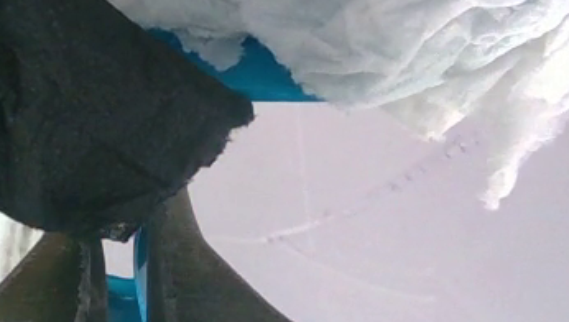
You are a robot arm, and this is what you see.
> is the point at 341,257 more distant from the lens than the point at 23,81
yes
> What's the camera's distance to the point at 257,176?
Maybe 31.6 centimetres.
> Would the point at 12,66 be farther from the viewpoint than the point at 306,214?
no
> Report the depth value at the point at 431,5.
I'd say 9.2 centimetres.
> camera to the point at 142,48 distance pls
About 8.6 centimetres.
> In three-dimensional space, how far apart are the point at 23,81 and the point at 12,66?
Just about 0.2 centimetres.
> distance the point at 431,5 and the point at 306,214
Roughly 20.5 centimetres.
